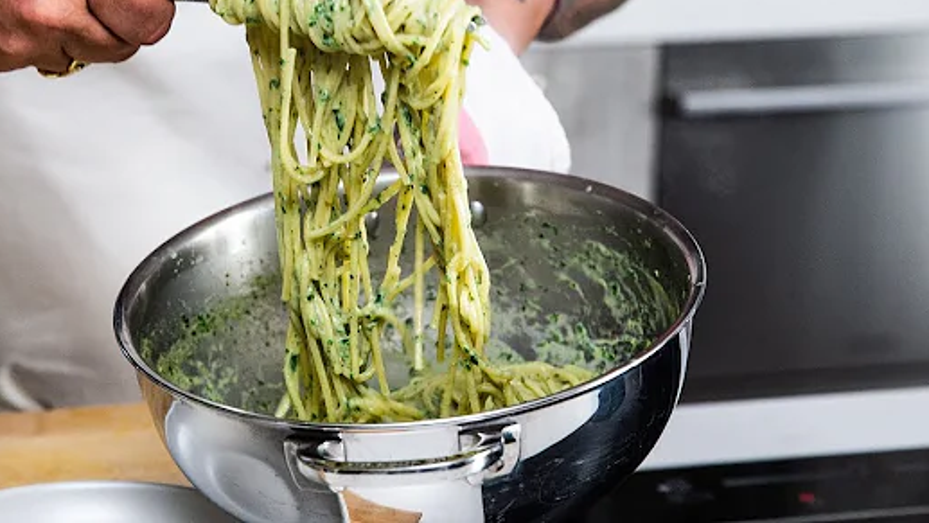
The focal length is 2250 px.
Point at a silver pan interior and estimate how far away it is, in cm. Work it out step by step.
Position in the image: (527, 245)
Edges: (123, 320), (699, 261)
Apparent span = sqrt((699 - 123)^2 + (320 - 261)^2) = 579 px
Physical span: about 27.9 cm
Distance from the camera = focal length * physical span / apparent span = 2250 * 27.9 / 579 = 108.4 cm
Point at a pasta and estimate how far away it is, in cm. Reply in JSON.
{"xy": [340, 186], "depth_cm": 107.7}
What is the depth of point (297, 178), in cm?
105.1
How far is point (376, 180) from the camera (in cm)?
106.4
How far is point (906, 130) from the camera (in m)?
1.731
